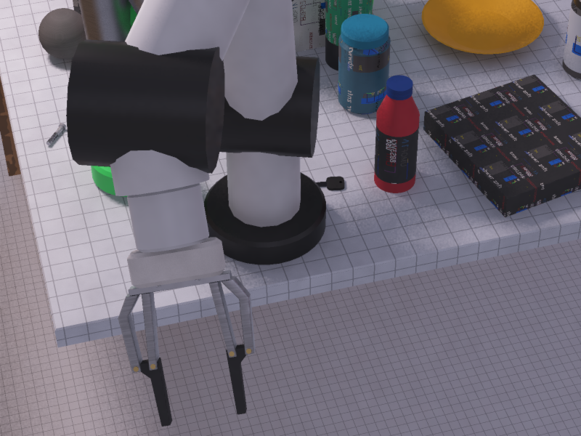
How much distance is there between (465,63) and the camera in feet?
6.12

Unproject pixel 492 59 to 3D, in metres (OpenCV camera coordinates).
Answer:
(0.268, -0.209, 1.870)

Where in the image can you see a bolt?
[57, 133]

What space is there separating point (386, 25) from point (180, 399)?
85.4 centimetres

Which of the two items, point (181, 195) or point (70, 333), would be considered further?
point (70, 333)

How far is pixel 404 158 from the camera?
164.2 centimetres

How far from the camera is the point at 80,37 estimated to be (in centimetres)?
184.6

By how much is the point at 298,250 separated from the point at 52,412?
87.2 centimetres

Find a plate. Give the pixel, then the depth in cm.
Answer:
(483,24), 192.3 cm

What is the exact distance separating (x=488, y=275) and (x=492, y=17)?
27.91 inches

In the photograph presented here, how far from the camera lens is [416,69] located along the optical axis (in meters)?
1.86

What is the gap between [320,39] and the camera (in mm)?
1885

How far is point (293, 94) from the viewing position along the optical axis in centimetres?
146.3

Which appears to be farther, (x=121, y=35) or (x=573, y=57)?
(x=573, y=57)

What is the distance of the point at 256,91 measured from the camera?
56.01 inches

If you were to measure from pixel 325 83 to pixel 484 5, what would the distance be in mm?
277

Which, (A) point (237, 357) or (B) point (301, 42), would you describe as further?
(B) point (301, 42)

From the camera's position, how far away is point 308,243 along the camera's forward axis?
1590 mm

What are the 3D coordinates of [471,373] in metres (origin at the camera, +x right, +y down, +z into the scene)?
(0.303, 0.259, 2.361)
